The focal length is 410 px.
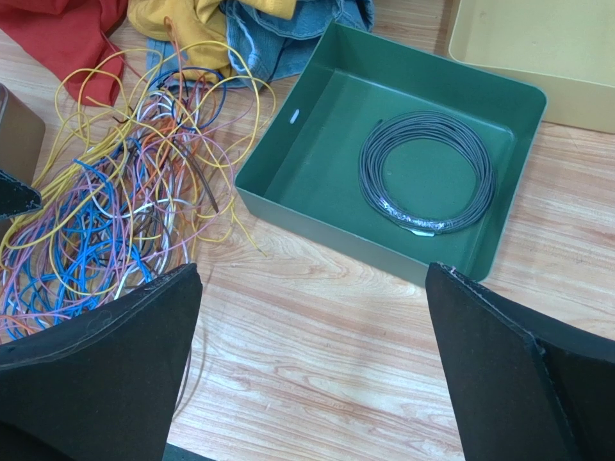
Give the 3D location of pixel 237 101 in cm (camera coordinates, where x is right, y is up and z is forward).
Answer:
(-7.0, 13.2, 42.2)

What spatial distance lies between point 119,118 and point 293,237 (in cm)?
22.6

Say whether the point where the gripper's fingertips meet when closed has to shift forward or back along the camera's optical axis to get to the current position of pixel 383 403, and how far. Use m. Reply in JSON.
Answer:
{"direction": "forward", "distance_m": 0.162}

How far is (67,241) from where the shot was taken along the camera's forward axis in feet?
1.147

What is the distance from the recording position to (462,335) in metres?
0.114

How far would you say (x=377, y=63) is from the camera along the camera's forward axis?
1.284 ft

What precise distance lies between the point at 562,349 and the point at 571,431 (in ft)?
0.042

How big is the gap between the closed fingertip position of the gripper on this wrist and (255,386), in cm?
20.7

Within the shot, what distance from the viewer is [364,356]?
32.5 cm

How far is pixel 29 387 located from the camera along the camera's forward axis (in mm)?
63

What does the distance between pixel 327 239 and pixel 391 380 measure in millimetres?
120

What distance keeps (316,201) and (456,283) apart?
261 millimetres

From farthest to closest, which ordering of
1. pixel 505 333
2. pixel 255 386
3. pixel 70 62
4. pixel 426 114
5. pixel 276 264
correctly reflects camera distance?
pixel 70 62 > pixel 426 114 > pixel 276 264 > pixel 255 386 > pixel 505 333

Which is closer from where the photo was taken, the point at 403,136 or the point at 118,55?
the point at 403,136

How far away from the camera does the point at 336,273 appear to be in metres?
0.350

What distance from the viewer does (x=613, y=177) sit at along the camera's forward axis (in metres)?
0.364

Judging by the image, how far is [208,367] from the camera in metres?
0.330

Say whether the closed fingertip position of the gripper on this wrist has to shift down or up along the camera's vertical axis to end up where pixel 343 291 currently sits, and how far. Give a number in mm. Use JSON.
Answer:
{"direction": "down", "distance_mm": 34}

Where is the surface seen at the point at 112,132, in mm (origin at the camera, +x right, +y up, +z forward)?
(-192, 97, 409)

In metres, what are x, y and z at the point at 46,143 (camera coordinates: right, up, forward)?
(-0.265, 0.088, 0.420)

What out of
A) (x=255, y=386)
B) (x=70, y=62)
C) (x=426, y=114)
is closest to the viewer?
(x=255, y=386)

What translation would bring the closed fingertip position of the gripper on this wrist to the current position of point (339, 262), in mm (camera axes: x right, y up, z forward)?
(26, -11, 204)

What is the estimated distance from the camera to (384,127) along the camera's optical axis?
0.388 metres

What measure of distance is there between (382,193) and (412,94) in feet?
0.378

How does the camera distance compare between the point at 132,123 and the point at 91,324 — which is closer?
the point at 91,324

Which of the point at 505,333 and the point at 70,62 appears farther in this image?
the point at 70,62

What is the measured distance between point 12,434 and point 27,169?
1.365 feet
